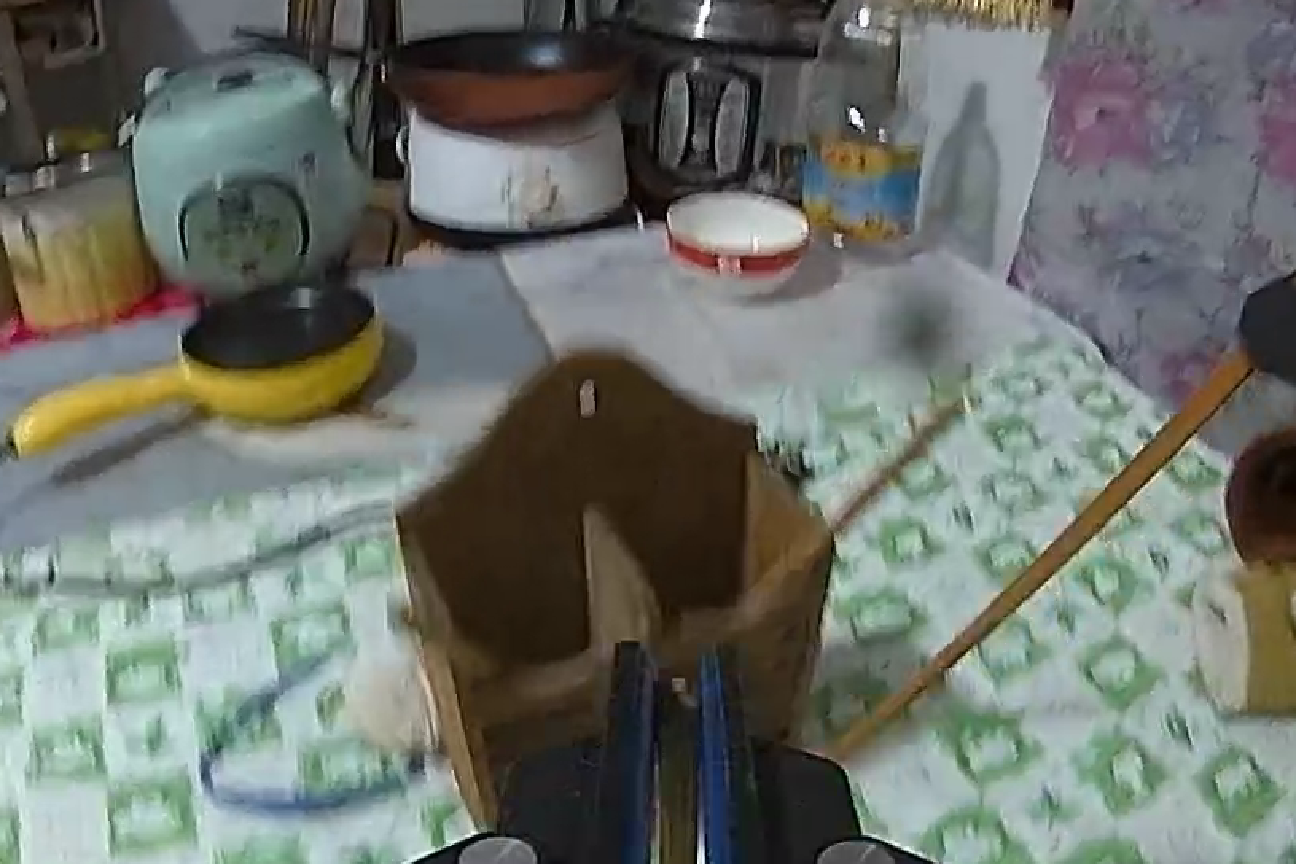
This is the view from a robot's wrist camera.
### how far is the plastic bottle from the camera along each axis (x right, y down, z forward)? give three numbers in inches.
(6.3, -10.7, 33.0)

